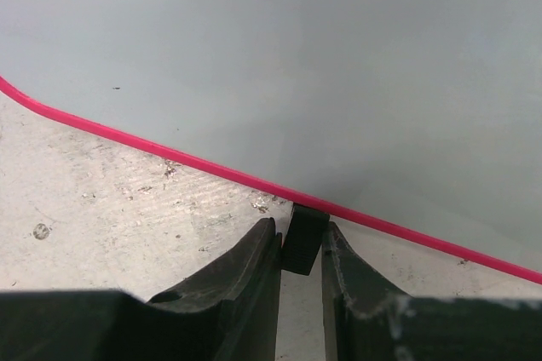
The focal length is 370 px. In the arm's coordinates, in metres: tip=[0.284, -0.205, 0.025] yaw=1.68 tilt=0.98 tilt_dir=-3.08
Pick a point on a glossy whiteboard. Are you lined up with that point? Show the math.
Glossy whiteboard: at (452, 104)
Going straight down, the gripper lands at: (298, 227)
Error right in the picture ≈ 0.070 m
Error up in the picture ≈ 0.057 m
Picture right, in the arm's axes = (cos(yaw), sin(yaw)) = (cos(1.68), sin(1.68)) = (-0.109, 0.994)
Picture up, in the arm's axes = (-sin(yaw), cos(yaw)) = (-0.994, -0.109)
Move = error right × picture right + error up × picture up = 0.070 × (-0.109, 0.994) + 0.057 × (-0.994, -0.109) = (-0.064, 0.063) m
New position = tip + move = (0.284, -0.205) + (-0.064, 0.063) = (0.220, -0.142) m
Length of the move = √((-0.064)² + 0.063²) = 0.090 m
Lined up (within 0.02 m)? 0.090 ≥ 0.02, so no
